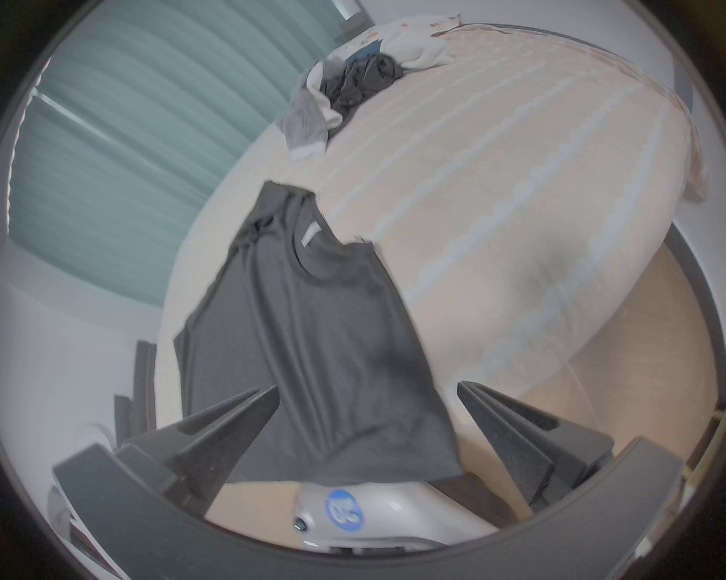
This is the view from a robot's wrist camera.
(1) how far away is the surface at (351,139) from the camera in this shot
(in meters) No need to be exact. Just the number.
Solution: 0.29
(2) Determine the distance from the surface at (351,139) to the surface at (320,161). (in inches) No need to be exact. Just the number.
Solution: 3
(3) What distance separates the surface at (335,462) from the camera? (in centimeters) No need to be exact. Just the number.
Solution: 14
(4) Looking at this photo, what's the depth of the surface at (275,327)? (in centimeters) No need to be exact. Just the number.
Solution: 23
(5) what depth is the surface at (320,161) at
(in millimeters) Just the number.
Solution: 312
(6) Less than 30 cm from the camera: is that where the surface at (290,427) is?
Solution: Yes.
